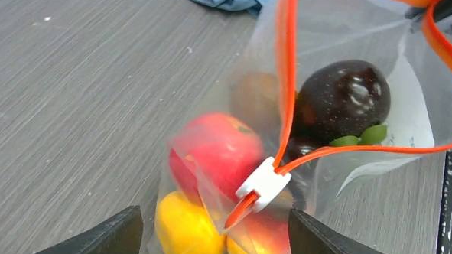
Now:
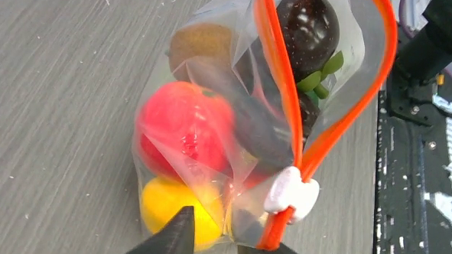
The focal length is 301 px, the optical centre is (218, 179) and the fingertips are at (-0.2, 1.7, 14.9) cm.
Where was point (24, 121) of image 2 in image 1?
[107, 146]
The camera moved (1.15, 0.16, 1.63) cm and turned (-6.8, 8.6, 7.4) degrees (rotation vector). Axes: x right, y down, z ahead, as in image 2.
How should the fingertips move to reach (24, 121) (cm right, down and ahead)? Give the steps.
In image 1: (107, 146)
Lens distortion: small, but the parallax is too slight for a reliable depth
Depth by eye ≈ 30.2 cm
Right of the camera ≈ -19.8 cm
Down from the camera ≈ -5.9 cm
Offset = (right, down, depth) - fingertips = (-19.8, -5.9, 30.2) - (-0.2, 1.7, 14.9) = (-19.6, -7.6, 15.3) cm
Between the fingers? no
